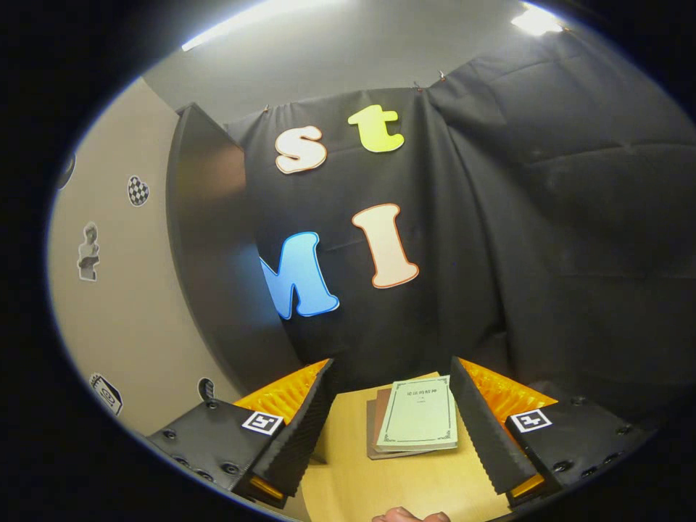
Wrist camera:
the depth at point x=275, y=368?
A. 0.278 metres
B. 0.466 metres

B.

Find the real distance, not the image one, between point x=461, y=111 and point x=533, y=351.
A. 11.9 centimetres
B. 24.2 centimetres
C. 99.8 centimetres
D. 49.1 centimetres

C.

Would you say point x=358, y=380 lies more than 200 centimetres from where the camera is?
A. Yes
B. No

B.

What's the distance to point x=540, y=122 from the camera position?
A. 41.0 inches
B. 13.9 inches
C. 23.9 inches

B.

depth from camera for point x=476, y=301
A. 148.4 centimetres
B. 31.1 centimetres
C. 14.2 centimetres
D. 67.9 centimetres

D.

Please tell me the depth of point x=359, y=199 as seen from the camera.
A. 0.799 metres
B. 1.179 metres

A.

